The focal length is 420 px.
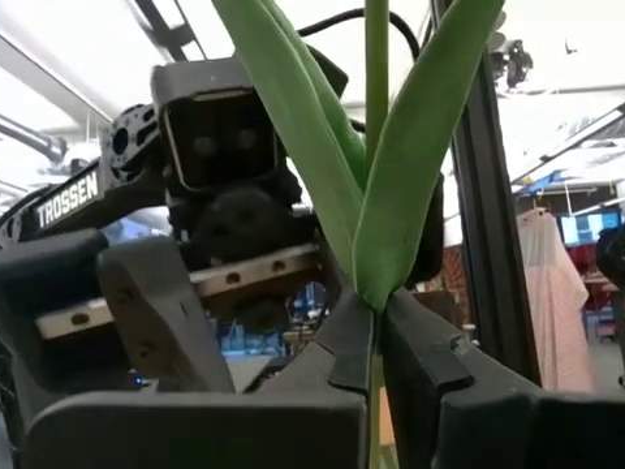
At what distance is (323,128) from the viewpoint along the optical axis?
94 mm

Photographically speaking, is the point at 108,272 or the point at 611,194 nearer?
the point at 108,272

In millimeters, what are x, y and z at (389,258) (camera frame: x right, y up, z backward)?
(18, -5, -95)

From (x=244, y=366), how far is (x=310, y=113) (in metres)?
1.335

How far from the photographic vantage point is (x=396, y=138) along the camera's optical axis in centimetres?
8.7

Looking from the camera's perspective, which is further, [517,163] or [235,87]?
[517,163]

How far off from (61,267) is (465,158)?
0.958ft

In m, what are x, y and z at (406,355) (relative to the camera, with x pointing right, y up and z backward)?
(0.017, -0.022, -0.074)

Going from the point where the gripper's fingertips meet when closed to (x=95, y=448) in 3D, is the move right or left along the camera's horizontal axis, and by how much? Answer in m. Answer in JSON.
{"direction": "left", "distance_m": 0.036}

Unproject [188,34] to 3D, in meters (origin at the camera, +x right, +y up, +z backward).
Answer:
(-0.535, 0.866, -1.864)

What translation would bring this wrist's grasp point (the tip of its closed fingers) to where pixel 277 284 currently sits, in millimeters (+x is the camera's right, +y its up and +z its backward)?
(-33, -3, -90)

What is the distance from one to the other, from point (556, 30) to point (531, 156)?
151.7 cm

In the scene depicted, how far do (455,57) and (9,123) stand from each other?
4851mm

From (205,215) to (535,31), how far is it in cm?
373.5

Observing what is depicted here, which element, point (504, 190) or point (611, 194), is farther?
point (611, 194)

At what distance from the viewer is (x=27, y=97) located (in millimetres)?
3712

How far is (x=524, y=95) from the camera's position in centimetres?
368.6

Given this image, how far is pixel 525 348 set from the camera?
0.313 metres

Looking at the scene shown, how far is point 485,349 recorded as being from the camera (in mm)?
320

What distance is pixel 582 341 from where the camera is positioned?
3198 mm

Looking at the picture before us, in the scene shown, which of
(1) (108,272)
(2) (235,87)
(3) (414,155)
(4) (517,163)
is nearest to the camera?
(3) (414,155)

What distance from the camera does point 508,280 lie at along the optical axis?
32.1 cm

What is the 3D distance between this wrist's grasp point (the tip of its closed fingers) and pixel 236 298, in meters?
0.102

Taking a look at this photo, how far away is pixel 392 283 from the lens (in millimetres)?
98

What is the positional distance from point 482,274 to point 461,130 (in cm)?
11.9

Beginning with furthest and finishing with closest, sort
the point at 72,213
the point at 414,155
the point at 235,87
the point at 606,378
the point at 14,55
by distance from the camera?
1. the point at 606,378
2. the point at 14,55
3. the point at 72,213
4. the point at 235,87
5. the point at 414,155

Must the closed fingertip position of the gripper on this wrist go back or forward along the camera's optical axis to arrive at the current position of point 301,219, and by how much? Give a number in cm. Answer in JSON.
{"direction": "forward", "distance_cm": 8.8}
